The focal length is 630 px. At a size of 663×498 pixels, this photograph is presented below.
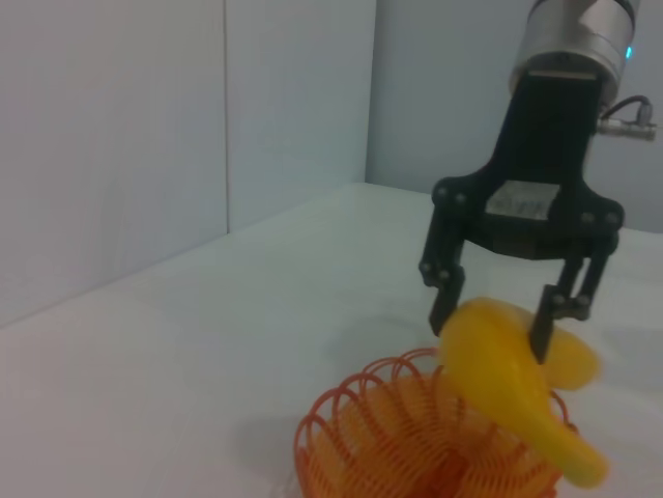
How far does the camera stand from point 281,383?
0.477 meters

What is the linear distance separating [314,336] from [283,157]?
346 mm

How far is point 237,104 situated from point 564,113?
43.4cm

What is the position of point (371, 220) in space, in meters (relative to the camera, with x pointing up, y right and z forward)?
(0.043, 0.064, 0.865)

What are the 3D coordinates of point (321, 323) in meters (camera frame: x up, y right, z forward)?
(-0.065, -0.003, 0.571)

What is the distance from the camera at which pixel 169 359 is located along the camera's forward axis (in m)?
0.501

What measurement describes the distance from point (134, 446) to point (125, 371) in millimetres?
91

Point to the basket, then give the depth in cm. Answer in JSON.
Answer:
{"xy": [378, 437], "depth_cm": 38.0}

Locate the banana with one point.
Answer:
[513,379]

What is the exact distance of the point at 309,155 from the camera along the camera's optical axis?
0.885m

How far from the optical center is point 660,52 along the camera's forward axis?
83.7cm

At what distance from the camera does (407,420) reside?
0.392 m

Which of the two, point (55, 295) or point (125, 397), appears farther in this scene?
point (55, 295)

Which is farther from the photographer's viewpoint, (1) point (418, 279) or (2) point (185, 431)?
(1) point (418, 279)

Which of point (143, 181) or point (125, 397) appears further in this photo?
point (143, 181)

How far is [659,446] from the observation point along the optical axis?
0.427m

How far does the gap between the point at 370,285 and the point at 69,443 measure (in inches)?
13.35

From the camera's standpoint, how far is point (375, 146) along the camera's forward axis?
1.043 metres

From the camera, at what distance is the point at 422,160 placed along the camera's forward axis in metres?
1.014
